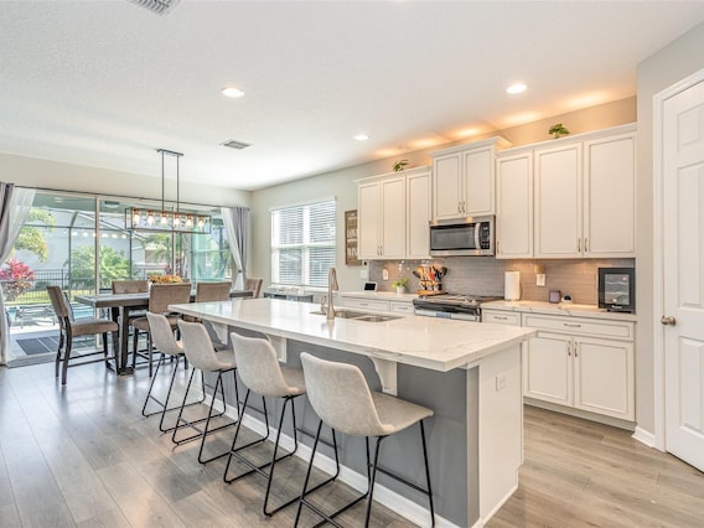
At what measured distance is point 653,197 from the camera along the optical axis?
109 inches

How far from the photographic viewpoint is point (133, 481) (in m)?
2.36

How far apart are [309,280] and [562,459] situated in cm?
463

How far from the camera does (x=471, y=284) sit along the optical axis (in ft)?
14.8

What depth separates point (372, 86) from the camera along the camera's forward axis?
3.22 metres

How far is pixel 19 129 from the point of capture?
4.20 m

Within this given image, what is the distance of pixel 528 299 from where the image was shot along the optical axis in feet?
13.3

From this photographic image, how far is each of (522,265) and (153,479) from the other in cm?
365

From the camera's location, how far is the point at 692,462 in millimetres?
2464

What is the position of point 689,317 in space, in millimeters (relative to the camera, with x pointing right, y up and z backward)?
(2143, -342, -2504)

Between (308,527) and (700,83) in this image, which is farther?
(700,83)

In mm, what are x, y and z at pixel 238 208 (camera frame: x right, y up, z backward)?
(-2131, 1037, -7466)

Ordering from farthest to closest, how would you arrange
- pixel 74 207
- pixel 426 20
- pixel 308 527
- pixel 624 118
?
pixel 74 207 > pixel 624 118 > pixel 426 20 > pixel 308 527

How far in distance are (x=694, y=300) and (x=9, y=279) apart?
720cm

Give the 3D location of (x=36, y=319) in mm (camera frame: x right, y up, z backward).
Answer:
(-4351, -760, -5500)

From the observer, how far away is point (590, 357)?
3.16 metres

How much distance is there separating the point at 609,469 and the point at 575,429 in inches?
24.7

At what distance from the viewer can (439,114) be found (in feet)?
12.6

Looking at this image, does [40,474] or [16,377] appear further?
[16,377]

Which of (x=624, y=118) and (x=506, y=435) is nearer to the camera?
(x=506, y=435)

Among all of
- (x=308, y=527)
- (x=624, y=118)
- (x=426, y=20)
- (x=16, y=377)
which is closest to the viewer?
(x=308, y=527)

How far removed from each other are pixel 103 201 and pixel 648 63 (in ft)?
21.6

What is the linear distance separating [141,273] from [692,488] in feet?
22.3
